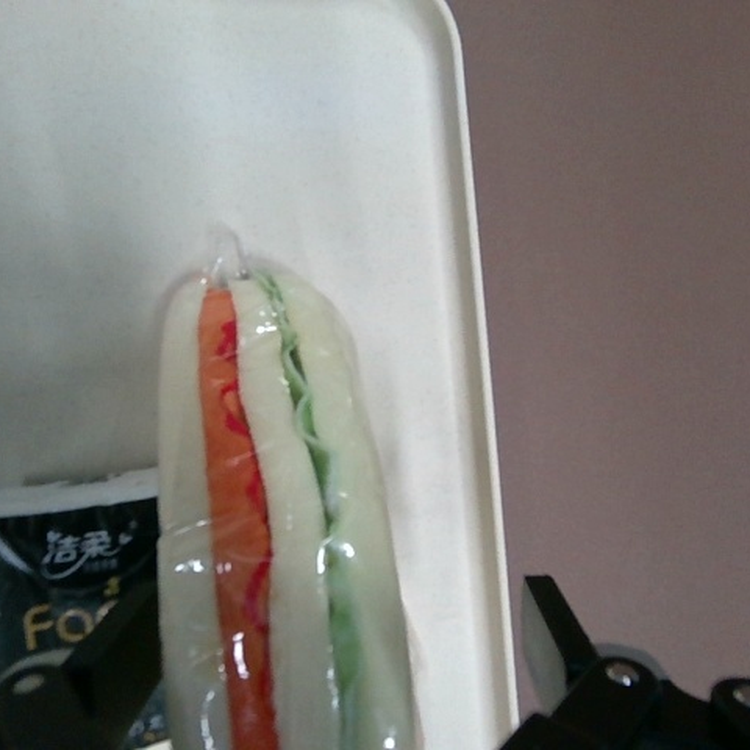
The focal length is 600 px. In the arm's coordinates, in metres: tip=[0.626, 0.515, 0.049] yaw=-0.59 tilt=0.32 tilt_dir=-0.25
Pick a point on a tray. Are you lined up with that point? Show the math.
Tray: pixel (72, 144)
Going straight down, the gripper lands at: (351, 582)
Error right in the picture ≈ -0.072 m
Error up in the picture ≈ 0.124 m
Picture right, in the arm's axes = (cos(yaw), sin(yaw)) = (cos(-0.59), sin(-0.59)) = (0.831, -0.556)
Picture up, in the arm's axes = (-sin(yaw), cos(yaw)) = (0.556, 0.831)
Move = error right · picture right + error up · picture up = -0.072 · (0.831, -0.556) + 0.124 · (0.556, 0.831) = (0.009, 0.143) m
Goal = tip + move = (0.626, 0.515) + (0.009, 0.143) = (0.635, 0.658) m
Length of the move = √(0.009² + 0.143²) = 0.143 m
Lined up (within 0.02 m)? 0.143 ≥ 0.02, so no
